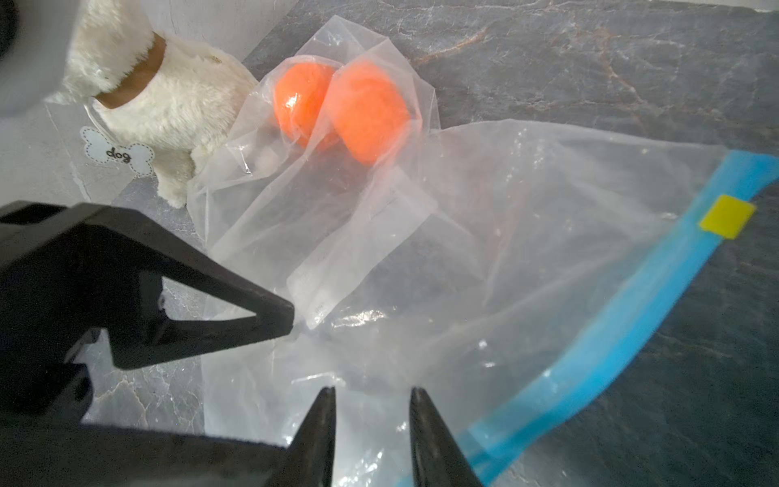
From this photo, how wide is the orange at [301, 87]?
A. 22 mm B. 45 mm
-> B
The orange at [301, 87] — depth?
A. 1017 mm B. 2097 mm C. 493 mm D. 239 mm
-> D
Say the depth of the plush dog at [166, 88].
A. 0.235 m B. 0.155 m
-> A
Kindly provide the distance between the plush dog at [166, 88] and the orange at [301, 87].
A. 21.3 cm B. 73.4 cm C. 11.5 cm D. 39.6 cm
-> C
